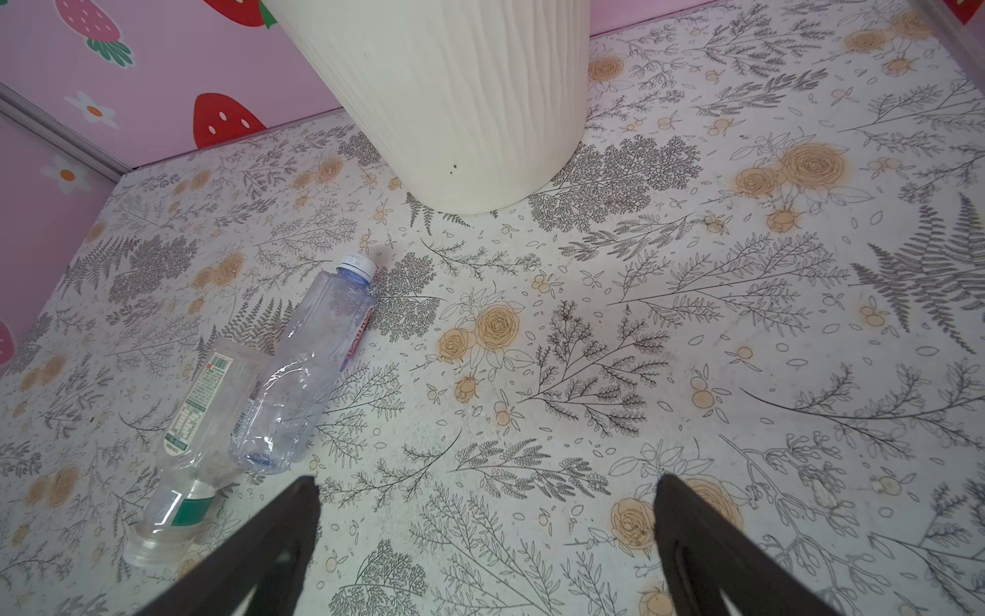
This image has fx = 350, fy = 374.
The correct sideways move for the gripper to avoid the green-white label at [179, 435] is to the right.
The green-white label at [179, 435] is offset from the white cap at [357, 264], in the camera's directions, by 12.2 cm left, 13.1 cm down and 4.8 cm back.
